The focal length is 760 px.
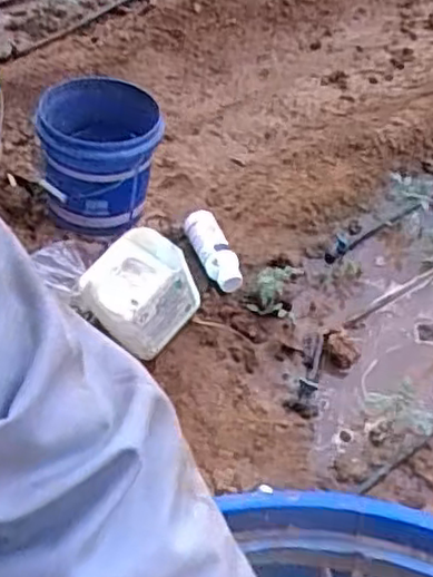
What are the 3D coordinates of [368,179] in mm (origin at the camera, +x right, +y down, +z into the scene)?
(349, -251, 1720)

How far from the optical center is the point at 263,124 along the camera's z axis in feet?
6.356

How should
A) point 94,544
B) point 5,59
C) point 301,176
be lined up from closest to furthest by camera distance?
point 94,544 → point 301,176 → point 5,59

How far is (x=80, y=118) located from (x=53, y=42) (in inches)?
16.72

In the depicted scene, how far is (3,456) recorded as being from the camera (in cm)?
26.9

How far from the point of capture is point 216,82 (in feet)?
6.546

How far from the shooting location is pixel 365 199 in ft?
5.614

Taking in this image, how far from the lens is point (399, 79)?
201.0 cm

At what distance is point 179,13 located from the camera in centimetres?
200.2

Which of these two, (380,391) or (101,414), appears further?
(380,391)

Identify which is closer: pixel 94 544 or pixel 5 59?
pixel 94 544

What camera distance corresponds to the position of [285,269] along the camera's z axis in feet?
5.041

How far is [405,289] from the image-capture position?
64.68 inches

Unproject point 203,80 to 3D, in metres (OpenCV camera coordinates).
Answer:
(-0.035, -0.548, 1.961)

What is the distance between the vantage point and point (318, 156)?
1789 millimetres

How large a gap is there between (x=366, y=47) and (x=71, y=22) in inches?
32.14

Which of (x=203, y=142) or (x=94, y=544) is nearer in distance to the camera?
(x=94, y=544)

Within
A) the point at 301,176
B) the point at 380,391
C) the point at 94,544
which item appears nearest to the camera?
the point at 94,544

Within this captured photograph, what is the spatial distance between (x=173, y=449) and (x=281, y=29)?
73.94 inches

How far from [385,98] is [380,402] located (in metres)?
0.862

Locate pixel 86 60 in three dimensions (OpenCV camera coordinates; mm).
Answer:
(-333, -584, 1905)

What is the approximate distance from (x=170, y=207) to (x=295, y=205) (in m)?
0.298

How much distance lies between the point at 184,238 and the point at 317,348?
14.57 inches
